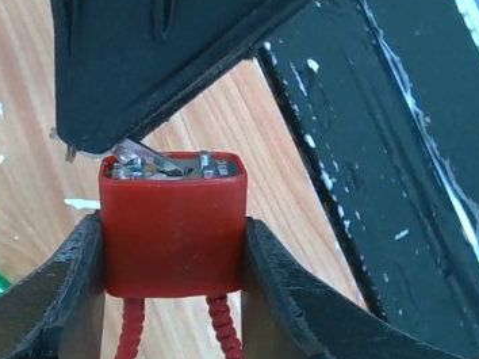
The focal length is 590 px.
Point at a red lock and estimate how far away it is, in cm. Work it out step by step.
Pixel: (173, 217)
Edge pixels: (173, 152), (173, 297)
Size in the image = 297 - 152 = 145 px
Physical size ≈ 3.3 cm
Depth = focal length * physical size / size in the image = 590 * 3.3 / 145 = 13.4 cm
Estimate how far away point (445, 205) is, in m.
0.324
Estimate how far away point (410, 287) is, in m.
0.316
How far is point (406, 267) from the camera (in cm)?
31.7
